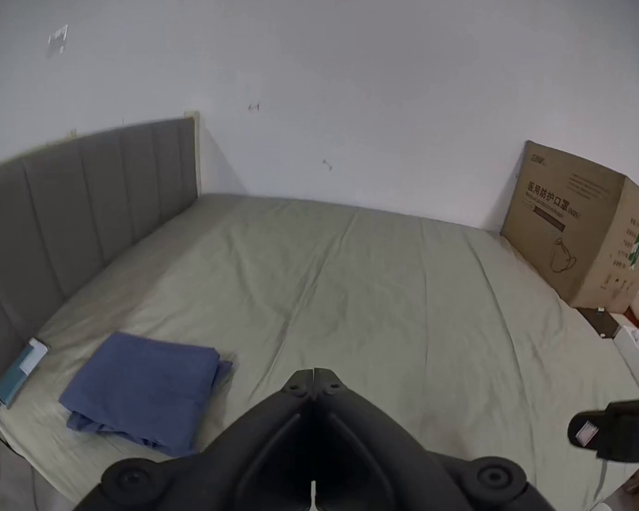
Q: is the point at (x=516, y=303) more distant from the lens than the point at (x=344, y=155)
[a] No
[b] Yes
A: [a] No
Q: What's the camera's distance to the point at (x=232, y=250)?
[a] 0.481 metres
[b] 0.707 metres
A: [b] 0.707 metres
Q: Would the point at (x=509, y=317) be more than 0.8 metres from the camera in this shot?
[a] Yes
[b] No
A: [b] No
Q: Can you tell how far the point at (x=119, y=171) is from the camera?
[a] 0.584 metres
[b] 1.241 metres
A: [a] 0.584 metres
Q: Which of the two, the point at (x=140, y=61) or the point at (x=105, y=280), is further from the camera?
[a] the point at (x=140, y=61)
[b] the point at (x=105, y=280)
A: [a] the point at (x=140, y=61)
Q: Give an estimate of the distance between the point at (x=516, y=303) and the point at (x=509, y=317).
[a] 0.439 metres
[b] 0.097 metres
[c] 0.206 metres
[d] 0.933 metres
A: [b] 0.097 metres
